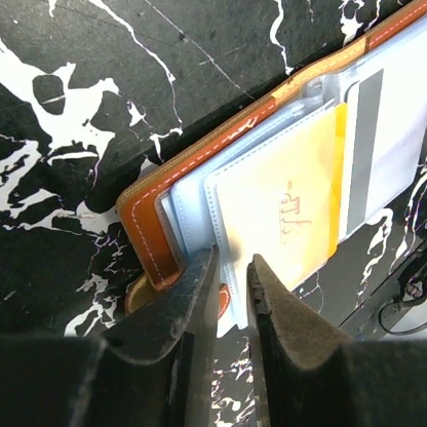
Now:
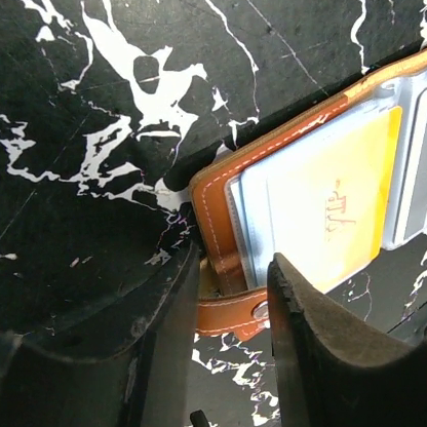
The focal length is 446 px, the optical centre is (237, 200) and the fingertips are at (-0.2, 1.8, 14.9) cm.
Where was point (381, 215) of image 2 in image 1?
[336, 211]
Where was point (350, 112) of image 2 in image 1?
[280, 113]
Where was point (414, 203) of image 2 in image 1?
[353, 197]
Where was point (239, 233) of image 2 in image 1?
[176, 248]
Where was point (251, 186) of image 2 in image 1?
[185, 199]
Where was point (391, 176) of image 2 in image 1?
[341, 172]
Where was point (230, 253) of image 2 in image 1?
[169, 268]
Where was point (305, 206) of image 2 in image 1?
[257, 211]
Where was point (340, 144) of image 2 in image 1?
[288, 145]
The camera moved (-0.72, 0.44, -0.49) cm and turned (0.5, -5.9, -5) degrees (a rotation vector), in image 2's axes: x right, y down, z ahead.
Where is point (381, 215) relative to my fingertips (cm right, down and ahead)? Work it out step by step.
Match in image 1: (336, 211)
Lens distortion: small
Without the rotation = (336, 211) rotated by (-0.5, 5.9, 5) degrees = (384, 226)
Disparity in y = 226 − 215 = 11 px
Pixels from centre = 226 − 200 = 26 px
Depth = (focal length × move down − pixels from centre × move ahead) / disparity = (446 × 0.44 − 26 × (-0.49)) / 11 = (196.24 − (-12.74)) / 11 = 208.98 / 11 = 19.0 cm
Right of the camera = (x − centre x) × depth / focal length = (381 − 237) × 19.0 / 446 = 6.1 cm
Down from the camera = (y − centre y) × depth / focal length = (215 − 200) × 19.0 / 446 = 0.6 cm
From the fingertips = (right, down, depth) − fingertips = (6.1, 0.6, 19.0) − (-0.2, 1.8, 14.9) = (6.3, -1.2, 4.1) cm
Between the fingers? no
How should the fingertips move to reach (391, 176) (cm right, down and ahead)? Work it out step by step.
Match in image 1: (341, 172)
Lens distortion: too large to triangulate
Depth by eye ≈ 17.3 cm
Right of the camera = (x − centre x) × depth / focal length = (391 − 237) × 17.3 / 446 = 6.0 cm
Down from the camera = (y − centre y) × depth / focal length = (176 − 200) × 17.3 / 446 = -0.9 cm
From the fingertips = (right, down, depth) − fingertips = (6.0, -0.9, 17.3) − (-0.2, 1.8, 14.9) = (6.2, -2.7, 2.4) cm
Between the fingers? no
